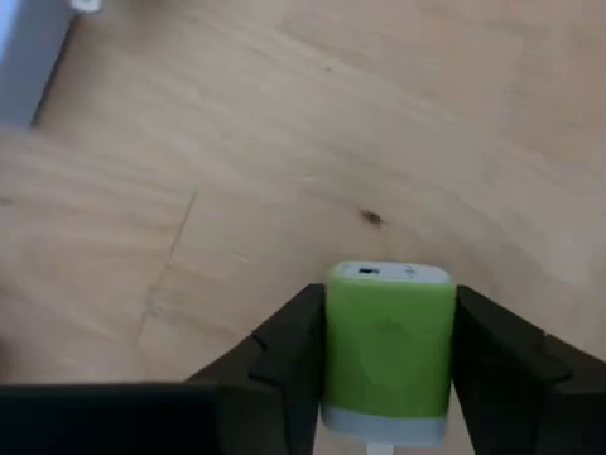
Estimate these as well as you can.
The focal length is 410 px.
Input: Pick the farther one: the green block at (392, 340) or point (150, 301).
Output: Point (150, 301).
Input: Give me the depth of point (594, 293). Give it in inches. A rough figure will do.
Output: 5 in.
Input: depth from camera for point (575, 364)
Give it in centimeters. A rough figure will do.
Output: 6 cm.
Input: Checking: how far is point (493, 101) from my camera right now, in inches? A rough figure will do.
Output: 4 in.
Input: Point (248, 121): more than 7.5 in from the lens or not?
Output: No.
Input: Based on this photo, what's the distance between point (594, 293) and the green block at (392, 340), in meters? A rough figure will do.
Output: 0.08 m.
